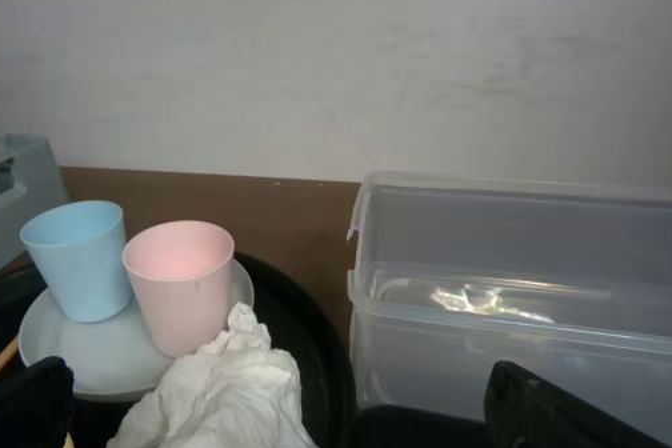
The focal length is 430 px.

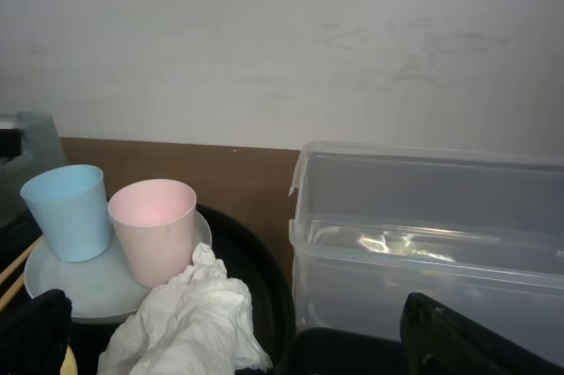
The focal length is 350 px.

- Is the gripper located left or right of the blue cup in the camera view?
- Right
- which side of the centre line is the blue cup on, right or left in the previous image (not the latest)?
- Left
